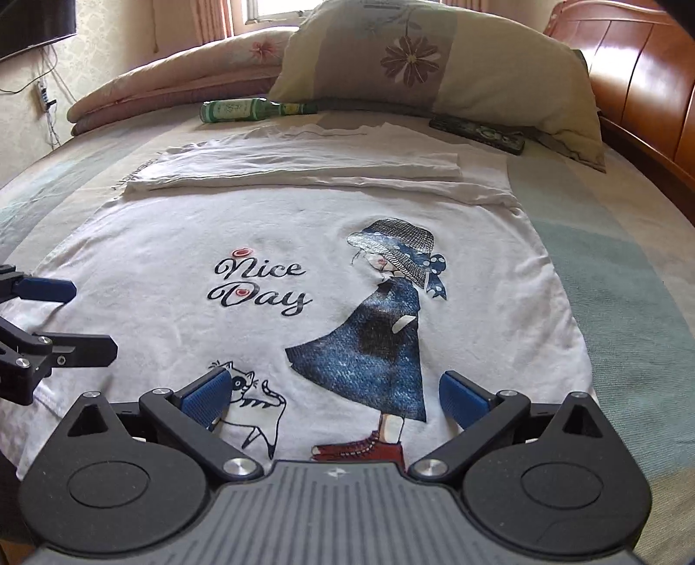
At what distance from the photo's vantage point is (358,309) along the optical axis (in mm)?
183

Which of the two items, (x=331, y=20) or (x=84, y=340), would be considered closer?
(x=84, y=340)

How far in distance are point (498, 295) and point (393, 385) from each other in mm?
95

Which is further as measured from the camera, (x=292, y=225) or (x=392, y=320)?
(x=292, y=225)

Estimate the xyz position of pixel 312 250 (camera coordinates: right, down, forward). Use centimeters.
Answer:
(-1.6, -3.4, 22.3)

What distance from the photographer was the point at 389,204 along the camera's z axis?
0.266 metres

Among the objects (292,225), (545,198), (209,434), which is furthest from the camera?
(545,198)

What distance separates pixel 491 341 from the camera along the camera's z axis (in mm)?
164

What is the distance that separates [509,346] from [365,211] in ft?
0.505

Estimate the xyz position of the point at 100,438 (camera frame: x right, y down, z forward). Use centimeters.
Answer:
(-5.4, 3.2, 5.4)

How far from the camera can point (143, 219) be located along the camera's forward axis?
277 mm

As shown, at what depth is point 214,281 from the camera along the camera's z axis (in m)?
0.205

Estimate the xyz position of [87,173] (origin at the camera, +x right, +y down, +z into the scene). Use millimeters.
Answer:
(-467, -236, 441)

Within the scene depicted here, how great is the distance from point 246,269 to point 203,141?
15.38 inches

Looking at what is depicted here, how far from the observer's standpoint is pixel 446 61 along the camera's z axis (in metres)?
0.428

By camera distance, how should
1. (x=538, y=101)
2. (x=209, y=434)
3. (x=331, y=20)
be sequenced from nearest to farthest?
(x=209, y=434)
(x=538, y=101)
(x=331, y=20)

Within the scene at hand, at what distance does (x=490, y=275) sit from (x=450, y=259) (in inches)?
1.20

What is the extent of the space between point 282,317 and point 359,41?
563mm

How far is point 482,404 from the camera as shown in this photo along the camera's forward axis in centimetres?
9.6

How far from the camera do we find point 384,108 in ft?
1.729

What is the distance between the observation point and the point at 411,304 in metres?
0.184

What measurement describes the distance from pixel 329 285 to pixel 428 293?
60mm

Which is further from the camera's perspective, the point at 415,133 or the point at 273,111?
the point at 273,111
